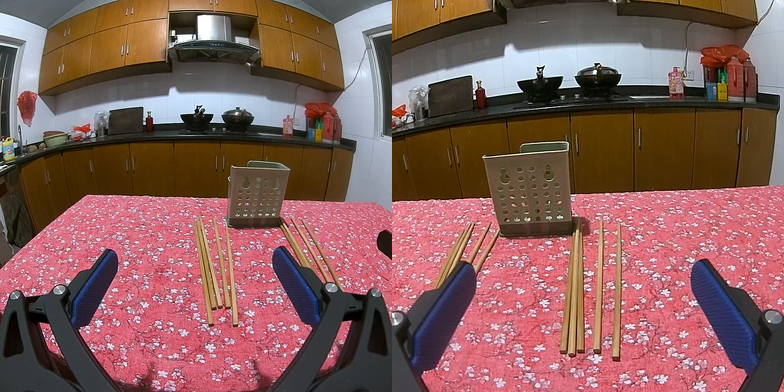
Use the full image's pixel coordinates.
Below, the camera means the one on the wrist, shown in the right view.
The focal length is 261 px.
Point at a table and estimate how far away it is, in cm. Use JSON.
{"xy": [755, 245], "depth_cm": 35.2}
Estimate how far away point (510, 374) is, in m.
0.192
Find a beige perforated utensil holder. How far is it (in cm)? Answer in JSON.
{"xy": [530, 189], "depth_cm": 39.8}
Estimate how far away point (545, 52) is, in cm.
181.7
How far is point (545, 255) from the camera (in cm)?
37.6
